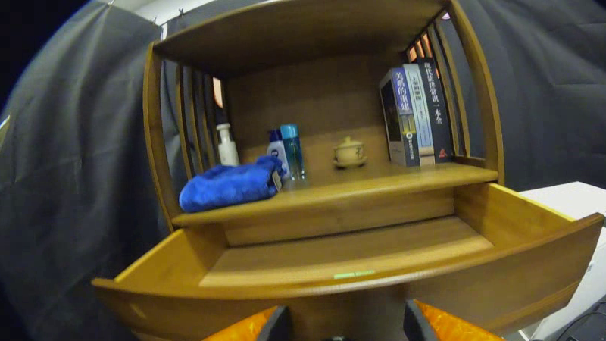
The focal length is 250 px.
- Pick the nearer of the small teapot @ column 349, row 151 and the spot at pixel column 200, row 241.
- The spot at pixel column 200, row 241
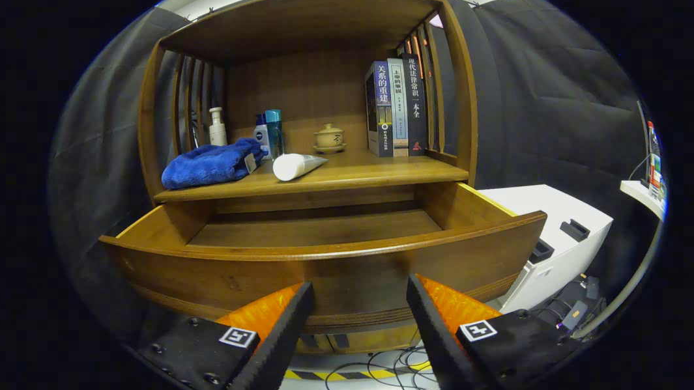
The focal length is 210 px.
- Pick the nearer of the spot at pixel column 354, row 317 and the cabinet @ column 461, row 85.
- The spot at pixel column 354, row 317
